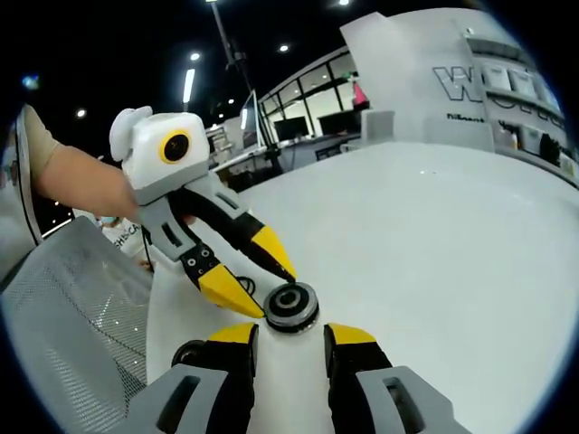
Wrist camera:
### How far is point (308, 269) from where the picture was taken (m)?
That's 0.193 m.

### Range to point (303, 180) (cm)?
Approximately 52.5 cm.

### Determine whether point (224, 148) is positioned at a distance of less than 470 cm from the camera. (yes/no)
Yes.

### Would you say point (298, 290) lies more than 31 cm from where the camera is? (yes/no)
No.

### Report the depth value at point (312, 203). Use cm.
Maybe 34.9 cm.

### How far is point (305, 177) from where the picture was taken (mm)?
Its depth is about 550 mm.

